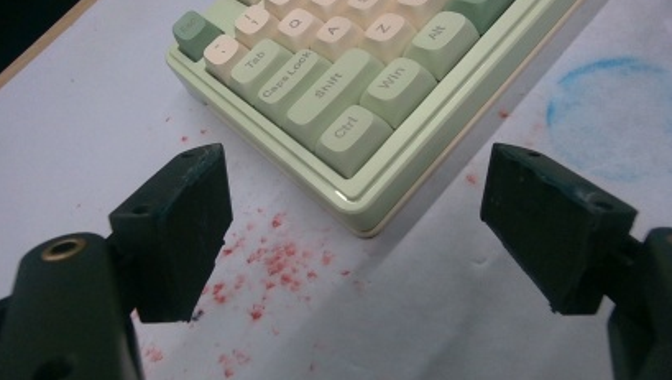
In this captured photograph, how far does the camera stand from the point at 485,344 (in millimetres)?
131

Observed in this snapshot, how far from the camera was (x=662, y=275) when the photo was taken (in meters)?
0.062

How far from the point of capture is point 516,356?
5.04 inches

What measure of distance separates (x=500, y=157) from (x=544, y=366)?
8.1 centimetres

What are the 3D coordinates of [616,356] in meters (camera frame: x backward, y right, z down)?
(-0.070, 0.056, 0.033)

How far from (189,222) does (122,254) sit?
0.015 metres

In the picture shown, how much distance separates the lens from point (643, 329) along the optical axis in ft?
0.215

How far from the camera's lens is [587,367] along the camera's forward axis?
126 mm

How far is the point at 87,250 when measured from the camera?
2.71 inches

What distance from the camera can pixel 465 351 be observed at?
0.130 metres

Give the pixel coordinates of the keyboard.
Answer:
(352, 83)

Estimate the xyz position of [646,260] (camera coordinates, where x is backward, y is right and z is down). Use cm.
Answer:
(-6.7, 6.0, 1.4)

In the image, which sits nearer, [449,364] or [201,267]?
[201,267]

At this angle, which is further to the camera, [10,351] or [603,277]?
[603,277]

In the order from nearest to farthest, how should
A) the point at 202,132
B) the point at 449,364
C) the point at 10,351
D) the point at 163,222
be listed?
the point at 10,351
the point at 163,222
the point at 449,364
the point at 202,132

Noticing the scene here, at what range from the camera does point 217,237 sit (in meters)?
0.099
